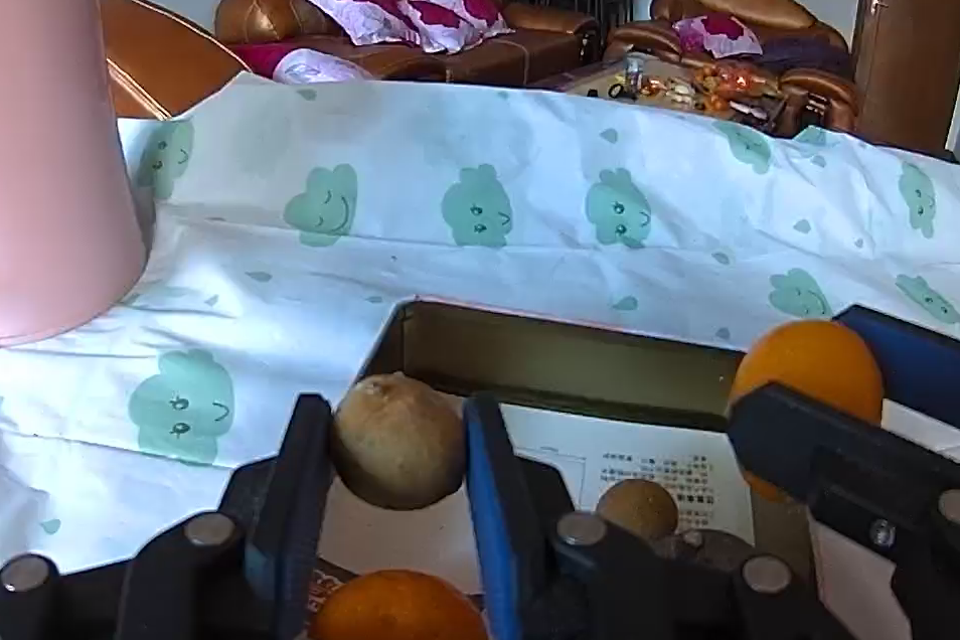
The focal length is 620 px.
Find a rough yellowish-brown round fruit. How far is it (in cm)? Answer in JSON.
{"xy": [400, 439], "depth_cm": 10.5}
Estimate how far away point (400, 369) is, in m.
0.245
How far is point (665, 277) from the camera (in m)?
0.331
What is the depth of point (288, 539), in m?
0.078
